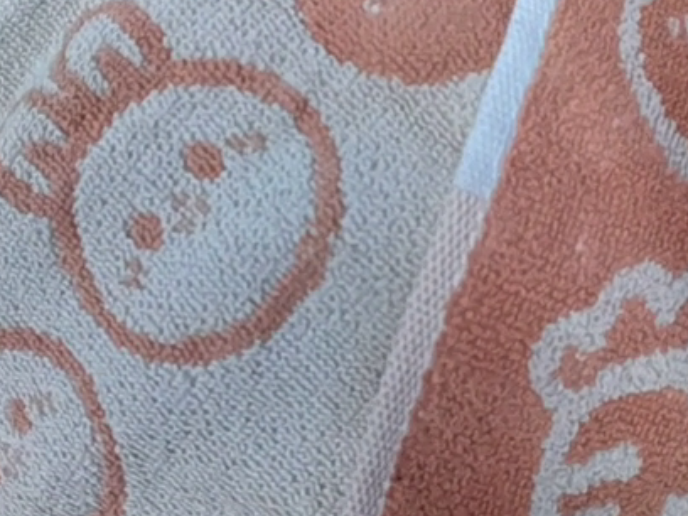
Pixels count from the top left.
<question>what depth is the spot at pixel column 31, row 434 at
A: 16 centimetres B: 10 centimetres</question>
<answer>B: 10 centimetres</answer>
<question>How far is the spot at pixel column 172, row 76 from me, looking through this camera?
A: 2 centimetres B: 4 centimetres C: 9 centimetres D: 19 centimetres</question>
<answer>C: 9 centimetres</answer>
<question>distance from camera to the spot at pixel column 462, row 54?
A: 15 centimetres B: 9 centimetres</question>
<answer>B: 9 centimetres</answer>
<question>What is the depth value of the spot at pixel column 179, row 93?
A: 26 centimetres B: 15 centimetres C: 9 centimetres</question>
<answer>C: 9 centimetres</answer>
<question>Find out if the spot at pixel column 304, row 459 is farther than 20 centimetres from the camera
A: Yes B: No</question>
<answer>B: No</answer>
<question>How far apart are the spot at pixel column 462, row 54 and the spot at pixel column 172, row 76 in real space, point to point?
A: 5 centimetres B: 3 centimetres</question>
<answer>A: 5 centimetres</answer>
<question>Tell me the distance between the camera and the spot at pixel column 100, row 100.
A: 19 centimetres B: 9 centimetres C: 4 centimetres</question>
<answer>B: 9 centimetres</answer>
